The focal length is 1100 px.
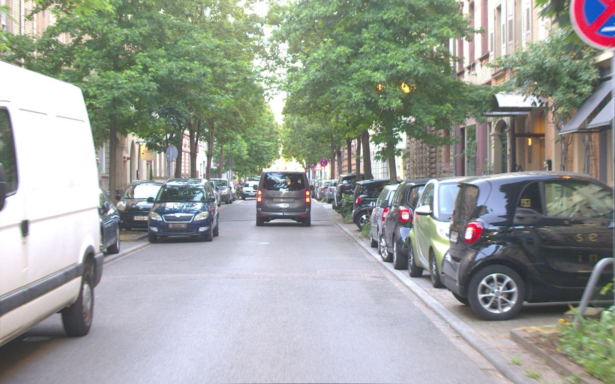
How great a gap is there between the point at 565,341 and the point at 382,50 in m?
18.2

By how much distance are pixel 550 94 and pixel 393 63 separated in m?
4.09

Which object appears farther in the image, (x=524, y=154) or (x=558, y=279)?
(x=524, y=154)

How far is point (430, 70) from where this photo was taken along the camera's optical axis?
2675 centimetres

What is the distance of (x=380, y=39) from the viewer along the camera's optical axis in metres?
27.4

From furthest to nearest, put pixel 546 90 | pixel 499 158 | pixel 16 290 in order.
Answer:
pixel 499 158 → pixel 546 90 → pixel 16 290

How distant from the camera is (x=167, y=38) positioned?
93.8ft

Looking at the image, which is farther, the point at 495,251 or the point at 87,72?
the point at 87,72

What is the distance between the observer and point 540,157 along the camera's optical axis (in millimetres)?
29265

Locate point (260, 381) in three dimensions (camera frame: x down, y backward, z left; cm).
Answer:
(147, -838, 34)

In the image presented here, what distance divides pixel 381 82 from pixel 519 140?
694 cm

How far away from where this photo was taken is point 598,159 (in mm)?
24715

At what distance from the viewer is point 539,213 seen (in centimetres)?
1150

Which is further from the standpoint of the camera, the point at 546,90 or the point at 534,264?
the point at 546,90

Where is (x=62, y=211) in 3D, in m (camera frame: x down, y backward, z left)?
(0.20, -9.16, 2.03)

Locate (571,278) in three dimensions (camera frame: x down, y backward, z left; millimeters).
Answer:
(936, -11366, -2761)

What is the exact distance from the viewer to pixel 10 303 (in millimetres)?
7613

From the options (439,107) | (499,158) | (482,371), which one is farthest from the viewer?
(499,158)

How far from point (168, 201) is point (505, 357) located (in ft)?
64.1

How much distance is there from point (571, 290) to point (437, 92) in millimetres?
16928

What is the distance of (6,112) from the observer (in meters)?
7.87

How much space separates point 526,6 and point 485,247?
21133mm

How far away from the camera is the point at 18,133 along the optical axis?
8.08 m
